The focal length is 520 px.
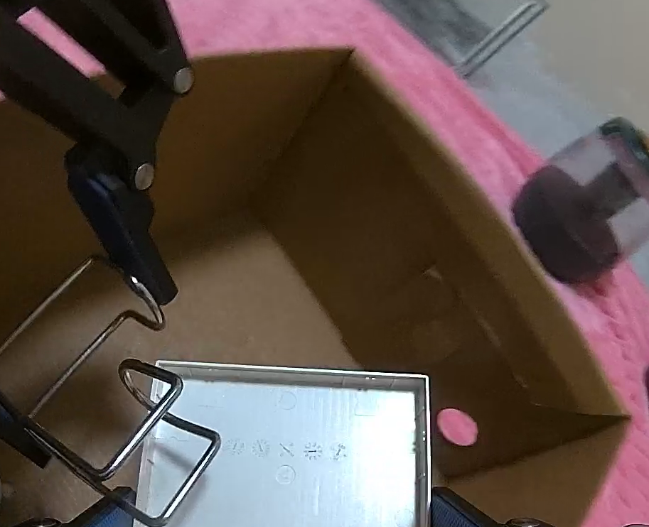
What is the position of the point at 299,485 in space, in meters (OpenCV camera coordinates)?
(-0.006, 0.059, 0.133)

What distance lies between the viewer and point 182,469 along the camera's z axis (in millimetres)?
131

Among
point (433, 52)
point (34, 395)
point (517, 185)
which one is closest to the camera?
point (34, 395)

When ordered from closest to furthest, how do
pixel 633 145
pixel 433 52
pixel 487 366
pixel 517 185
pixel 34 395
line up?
pixel 34 395, pixel 487 366, pixel 633 145, pixel 517 185, pixel 433 52

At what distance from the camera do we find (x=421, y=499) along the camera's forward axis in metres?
0.13

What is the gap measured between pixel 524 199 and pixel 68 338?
439 mm

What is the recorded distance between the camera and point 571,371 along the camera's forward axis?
8.24 inches

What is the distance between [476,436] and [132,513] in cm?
20.2

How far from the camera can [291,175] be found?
290mm

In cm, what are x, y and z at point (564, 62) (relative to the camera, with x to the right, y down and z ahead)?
(56.1, -49.5, 110.4)

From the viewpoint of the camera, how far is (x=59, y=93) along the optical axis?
0.333 feet

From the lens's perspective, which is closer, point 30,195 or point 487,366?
point 30,195

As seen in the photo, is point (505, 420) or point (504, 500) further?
point (505, 420)

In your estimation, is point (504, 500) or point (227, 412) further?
point (504, 500)

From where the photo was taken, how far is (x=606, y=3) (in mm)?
986

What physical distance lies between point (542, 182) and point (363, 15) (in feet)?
0.99

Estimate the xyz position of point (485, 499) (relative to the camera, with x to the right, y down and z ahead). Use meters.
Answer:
(0.079, 0.109, 0.228)

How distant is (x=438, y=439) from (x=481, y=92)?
551mm

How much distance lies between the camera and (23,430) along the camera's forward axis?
4.70 inches

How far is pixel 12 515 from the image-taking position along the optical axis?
16.8 cm

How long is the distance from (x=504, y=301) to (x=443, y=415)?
0.282ft

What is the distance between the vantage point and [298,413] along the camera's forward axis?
144 mm

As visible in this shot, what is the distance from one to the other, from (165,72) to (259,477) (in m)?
0.11
